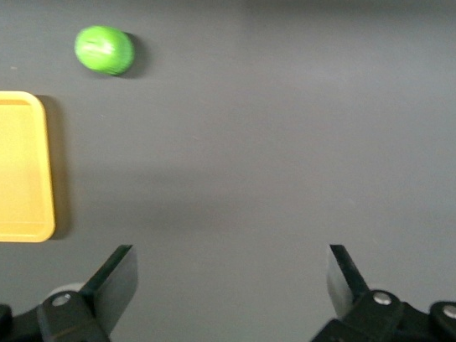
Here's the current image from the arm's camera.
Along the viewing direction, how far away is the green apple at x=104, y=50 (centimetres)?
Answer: About 47.6 cm from the camera.
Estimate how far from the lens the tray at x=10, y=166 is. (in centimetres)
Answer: The tray at x=10, y=166 sits about 57.9 cm away.
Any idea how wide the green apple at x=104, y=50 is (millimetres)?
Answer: 87 mm wide.
